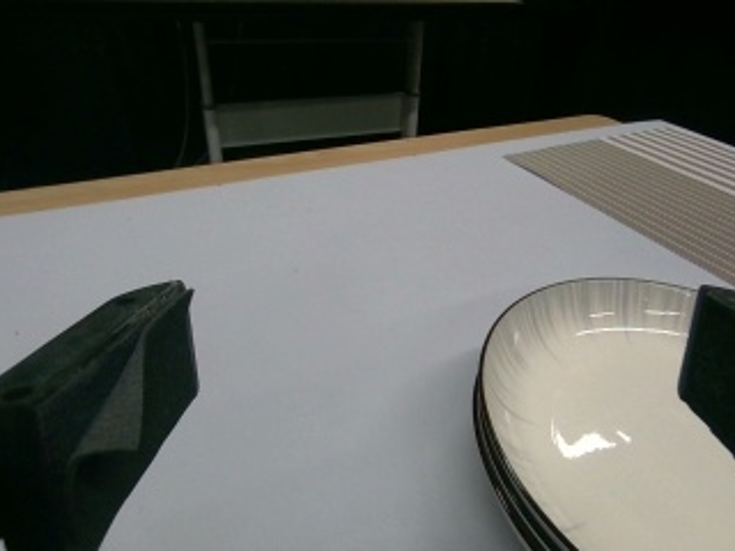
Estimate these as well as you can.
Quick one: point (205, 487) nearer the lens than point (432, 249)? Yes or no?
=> Yes
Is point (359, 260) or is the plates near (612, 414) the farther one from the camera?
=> Point (359, 260)
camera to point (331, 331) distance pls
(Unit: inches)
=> Around 11.5 inches
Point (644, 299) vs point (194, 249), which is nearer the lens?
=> Point (644, 299)
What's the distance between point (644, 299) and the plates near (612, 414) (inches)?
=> Around 2.7 inches
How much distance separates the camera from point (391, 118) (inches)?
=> Around 73.8 inches
